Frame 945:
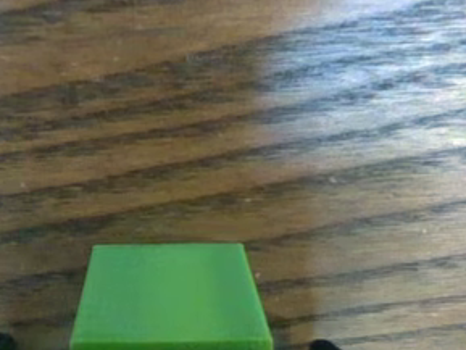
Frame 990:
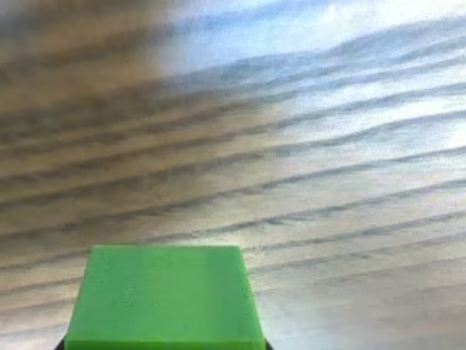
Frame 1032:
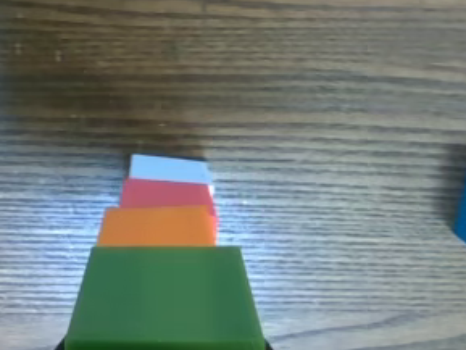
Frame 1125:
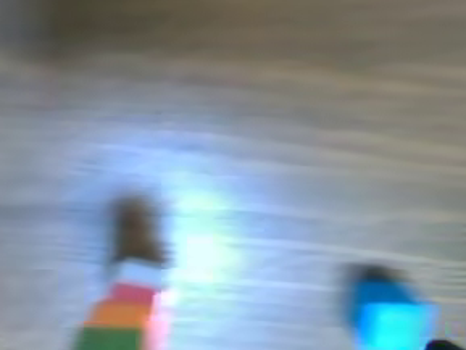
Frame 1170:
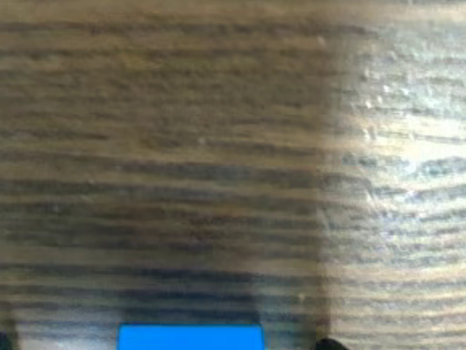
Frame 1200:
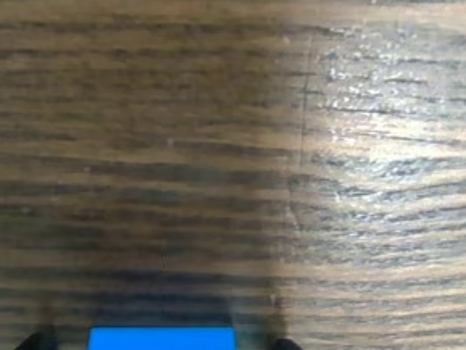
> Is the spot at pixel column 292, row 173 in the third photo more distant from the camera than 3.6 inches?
yes
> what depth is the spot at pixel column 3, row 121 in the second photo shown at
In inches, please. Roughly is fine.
5 inches
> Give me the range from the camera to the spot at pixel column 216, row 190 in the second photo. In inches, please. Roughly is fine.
6 inches
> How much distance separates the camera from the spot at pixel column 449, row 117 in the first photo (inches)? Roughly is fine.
4 inches
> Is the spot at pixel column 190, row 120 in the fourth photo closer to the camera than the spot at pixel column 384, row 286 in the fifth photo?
no
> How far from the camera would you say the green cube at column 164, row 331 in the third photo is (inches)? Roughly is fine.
3 inches
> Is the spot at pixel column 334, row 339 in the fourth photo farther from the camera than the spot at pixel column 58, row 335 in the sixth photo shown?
yes
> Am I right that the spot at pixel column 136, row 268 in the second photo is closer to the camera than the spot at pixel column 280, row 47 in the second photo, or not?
yes
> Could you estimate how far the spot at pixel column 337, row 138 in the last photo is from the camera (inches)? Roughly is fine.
3 inches
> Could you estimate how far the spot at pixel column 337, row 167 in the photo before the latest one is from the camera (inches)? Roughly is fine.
3 inches
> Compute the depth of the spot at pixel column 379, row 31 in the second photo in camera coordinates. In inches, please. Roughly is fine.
5 inches
